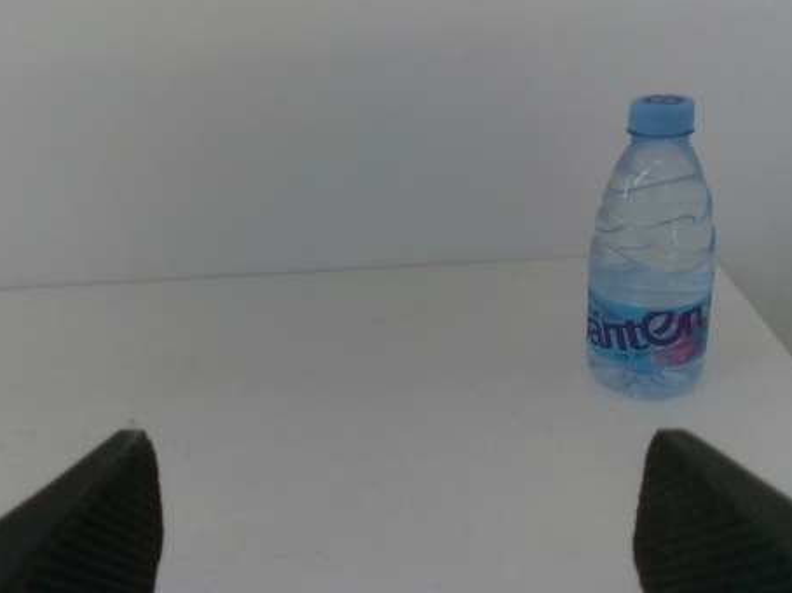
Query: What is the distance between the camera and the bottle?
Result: 413 millimetres.
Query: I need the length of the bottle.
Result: 165 millimetres.
